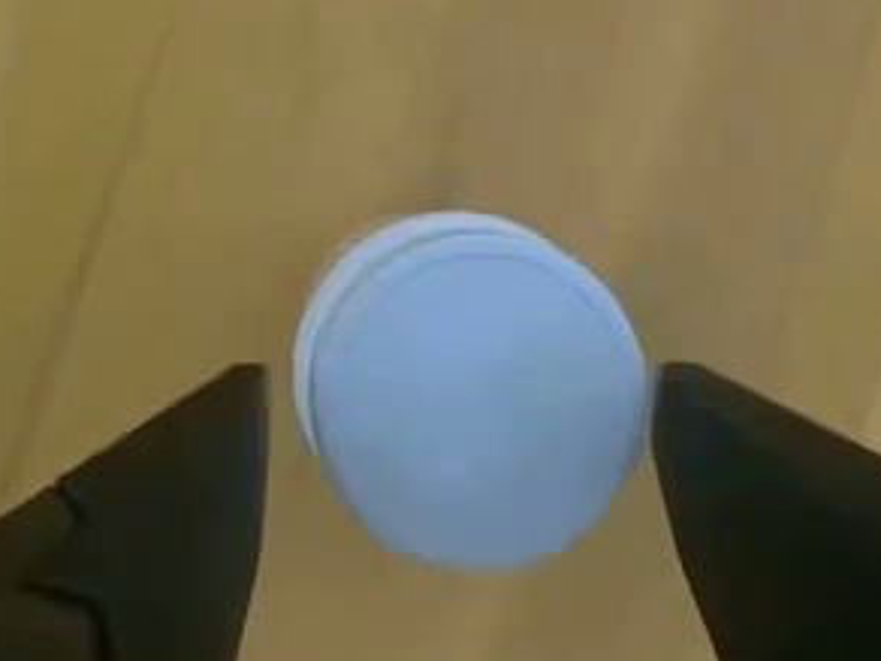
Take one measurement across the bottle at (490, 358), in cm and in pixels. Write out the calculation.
True size: about 3.5 cm
Edges: (365, 525), (566, 257)
Size in the image = sqrt((566 - 365)^2 + (525 - 257)^2) = 335 px
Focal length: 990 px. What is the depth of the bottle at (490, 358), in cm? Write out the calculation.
Distance from the camera = focal length * true size / size in the image = 990 * 3.5 / 335 = 10.3 cm
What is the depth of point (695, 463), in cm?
9.5
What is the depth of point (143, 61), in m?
0.171
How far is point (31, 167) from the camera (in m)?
0.170
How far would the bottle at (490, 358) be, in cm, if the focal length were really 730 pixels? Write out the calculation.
Distance from the camera = focal length * true size / size in the image = 730 * 3.5 / 335 = 7.6 cm
